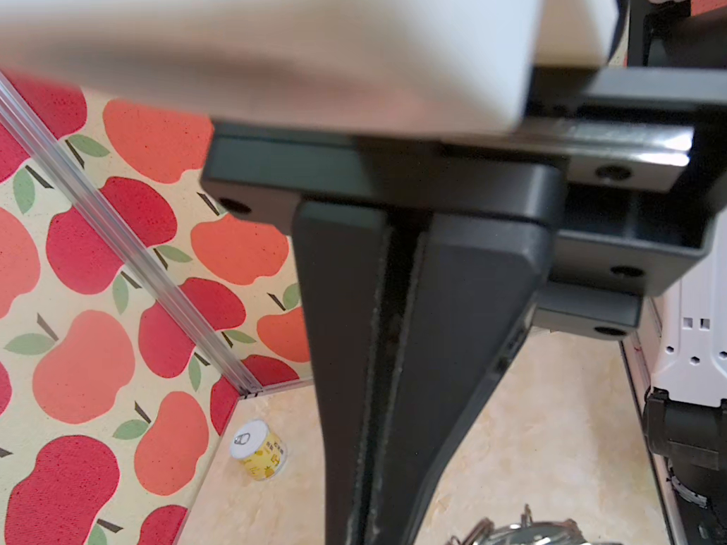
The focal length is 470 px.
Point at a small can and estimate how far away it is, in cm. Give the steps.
Pixel: (255, 448)
Edge pixels: (239, 430), (279, 470)
Size in the image = √((279 − 239)² + (470 − 430)²) = 57 px
Actual size ≈ 9.4 cm
Depth = focal length × actual size / size in the image = 470 × 9.4 / 57 = 77.5 cm
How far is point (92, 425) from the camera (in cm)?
76.2
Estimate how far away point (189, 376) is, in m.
0.948
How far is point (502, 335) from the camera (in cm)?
8.2
